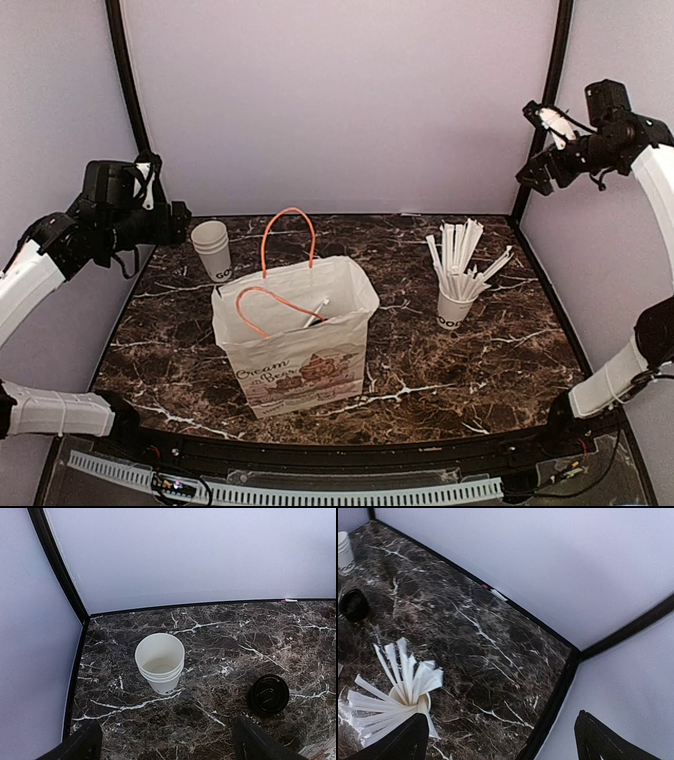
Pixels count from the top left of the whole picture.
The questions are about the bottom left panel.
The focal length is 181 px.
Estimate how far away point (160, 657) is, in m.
0.354
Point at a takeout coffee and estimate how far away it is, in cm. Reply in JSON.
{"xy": [267, 693], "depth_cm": 33.8}
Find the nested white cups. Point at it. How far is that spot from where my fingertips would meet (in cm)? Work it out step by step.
Where the fingertips would meet: pixel (168, 730), depth ≈ 9.2 cm
Nested white cups: pixel (160, 662), depth ≈ 35.4 cm
Ahead = object depth - fingertip depth = 35.4 - 9.2 = 26.2 cm
Right of the fingertips ≈ -0.9 cm
Down from the fingertips ≈ 0.1 cm
Distance = √(ahead² + right² + down²) = √(26.2² + (-0.9)² + 0.1²) = 26.2 cm
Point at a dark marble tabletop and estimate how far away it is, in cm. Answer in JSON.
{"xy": [220, 640], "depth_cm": 49.6}
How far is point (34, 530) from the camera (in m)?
0.341
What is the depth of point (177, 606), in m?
0.594
